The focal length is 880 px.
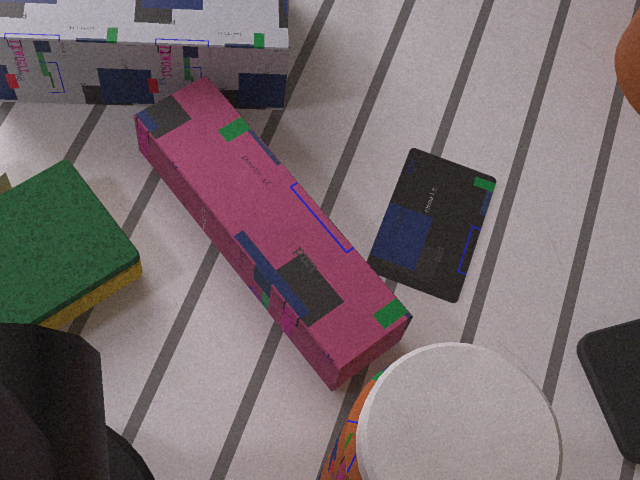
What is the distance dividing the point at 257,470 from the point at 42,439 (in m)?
0.182

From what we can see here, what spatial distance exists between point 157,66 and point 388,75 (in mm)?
145

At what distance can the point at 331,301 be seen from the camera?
43.1cm

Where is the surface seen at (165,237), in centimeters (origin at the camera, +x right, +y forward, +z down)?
(-8.4, 47.7, -0.1)

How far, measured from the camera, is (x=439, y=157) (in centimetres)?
51.7

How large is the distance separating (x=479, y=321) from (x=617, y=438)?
3.57 inches

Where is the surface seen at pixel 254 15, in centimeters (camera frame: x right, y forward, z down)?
(-3.6, 47.7, -12.2)

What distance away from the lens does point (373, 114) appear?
0.526 metres

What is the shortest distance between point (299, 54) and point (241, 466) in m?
0.253

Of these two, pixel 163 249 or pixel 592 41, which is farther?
pixel 592 41

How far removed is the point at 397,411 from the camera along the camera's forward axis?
0.981 feet

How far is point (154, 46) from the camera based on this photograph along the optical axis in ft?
1.522

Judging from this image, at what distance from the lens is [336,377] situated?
0.427 m

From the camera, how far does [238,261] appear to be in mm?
456

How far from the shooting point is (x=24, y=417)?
24.2cm

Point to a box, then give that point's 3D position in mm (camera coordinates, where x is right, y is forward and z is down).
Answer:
[271,232], at (-25, 444, -4)

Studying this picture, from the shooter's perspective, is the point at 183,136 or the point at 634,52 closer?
the point at 183,136

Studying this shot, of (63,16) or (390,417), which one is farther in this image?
(63,16)
